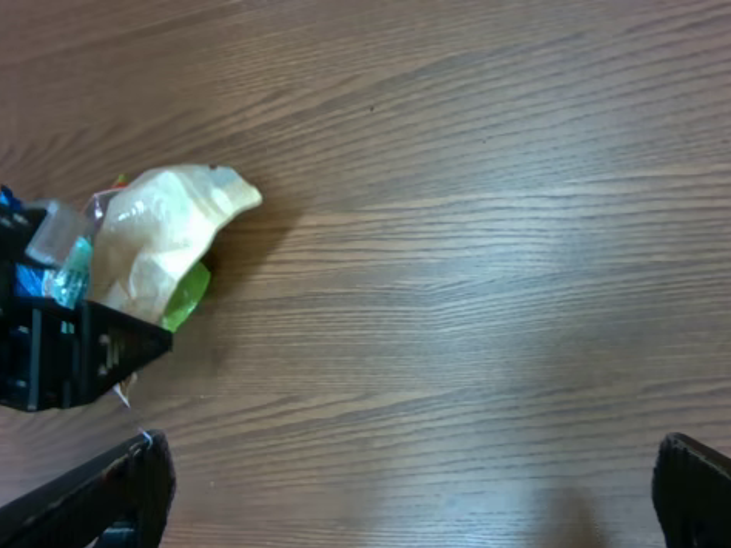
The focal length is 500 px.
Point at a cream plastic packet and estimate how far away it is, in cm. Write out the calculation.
Location: (170, 213)
Edge pixels: (116, 196), (195, 263)
Span in the image = √((195 − 116)² + (263 − 196)²) = 104 px
Physical span ≈ 7.9 cm
Distance = focal length × physical span / span in the image = 500 × 7.9 / 104 = 38.0 cm
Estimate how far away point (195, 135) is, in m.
0.489
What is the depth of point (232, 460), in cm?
47.5
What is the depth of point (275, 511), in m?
0.464
